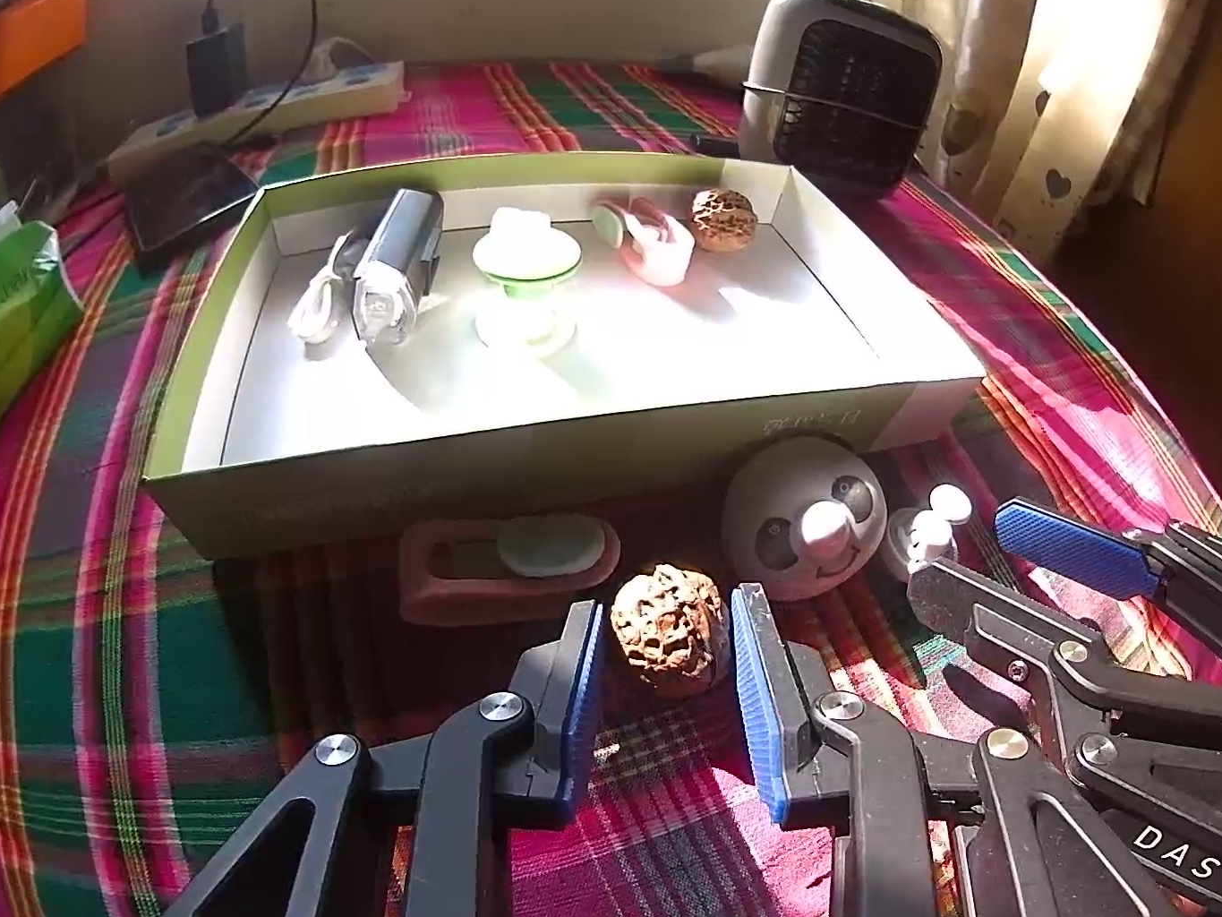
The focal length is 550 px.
> What depth does the camera see the walnut seen at (666,617) at? Use millimeters. Format: JSON
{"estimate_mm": 110}
> How wide does the hand have to open to take the walnut seen at (666,617)? Use millimeters. Format: JSON
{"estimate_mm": 23}
